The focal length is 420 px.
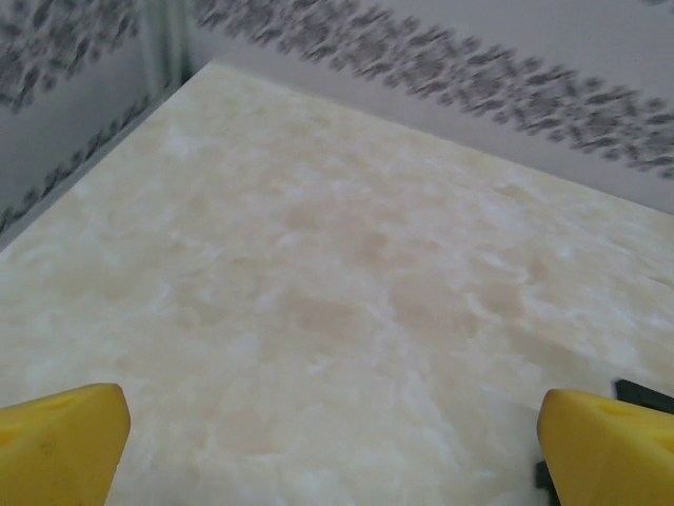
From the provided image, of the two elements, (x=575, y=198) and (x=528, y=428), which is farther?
(x=575, y=198)

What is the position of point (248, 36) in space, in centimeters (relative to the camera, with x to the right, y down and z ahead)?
(-8.8, -23.6, 44.1)

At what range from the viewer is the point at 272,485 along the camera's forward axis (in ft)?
0.73

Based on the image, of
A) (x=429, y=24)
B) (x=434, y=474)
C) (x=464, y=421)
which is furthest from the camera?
(x=429, y=24)

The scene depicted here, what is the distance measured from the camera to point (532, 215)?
40.5 cm

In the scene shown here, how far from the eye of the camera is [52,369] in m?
0.24

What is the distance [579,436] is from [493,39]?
39.4 centimetres

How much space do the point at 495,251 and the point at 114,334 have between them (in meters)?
0.31

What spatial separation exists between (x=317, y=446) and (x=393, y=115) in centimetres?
35.4

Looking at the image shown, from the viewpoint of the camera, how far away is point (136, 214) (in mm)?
319

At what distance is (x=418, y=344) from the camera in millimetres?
293

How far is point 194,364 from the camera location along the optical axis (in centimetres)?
25.6

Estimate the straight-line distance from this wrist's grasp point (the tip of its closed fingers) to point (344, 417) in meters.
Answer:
0.17

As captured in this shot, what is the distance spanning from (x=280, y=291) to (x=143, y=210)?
0.13 meters

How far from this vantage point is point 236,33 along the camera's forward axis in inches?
17.39

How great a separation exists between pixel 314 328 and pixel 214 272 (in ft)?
0.27

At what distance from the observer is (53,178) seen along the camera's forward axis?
370 millimetres

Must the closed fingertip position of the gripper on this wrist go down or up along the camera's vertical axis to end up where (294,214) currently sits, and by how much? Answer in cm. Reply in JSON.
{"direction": "up", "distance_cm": 7.0}

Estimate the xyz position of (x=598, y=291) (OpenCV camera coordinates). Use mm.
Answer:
(234, 30, 357)

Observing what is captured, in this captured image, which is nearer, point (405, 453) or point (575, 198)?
point (405, 453)

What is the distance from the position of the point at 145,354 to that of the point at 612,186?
482 millimetres

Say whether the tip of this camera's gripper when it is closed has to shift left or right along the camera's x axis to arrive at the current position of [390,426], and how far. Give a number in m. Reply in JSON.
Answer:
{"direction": "right", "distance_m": 0.036}

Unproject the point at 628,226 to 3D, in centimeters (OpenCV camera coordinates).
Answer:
(30.7, -3.1, 42.2)

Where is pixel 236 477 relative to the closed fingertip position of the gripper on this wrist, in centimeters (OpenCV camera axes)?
(-5.1, 8.4, 12.8)

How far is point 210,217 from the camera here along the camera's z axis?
0.33 metres

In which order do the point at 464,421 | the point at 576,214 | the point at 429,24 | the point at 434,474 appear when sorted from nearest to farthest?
1. the point at 434,474
2. the point at 464,421
3. the point at 429,24
4. the point at 576,214

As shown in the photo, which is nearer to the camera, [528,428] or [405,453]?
[405,453]
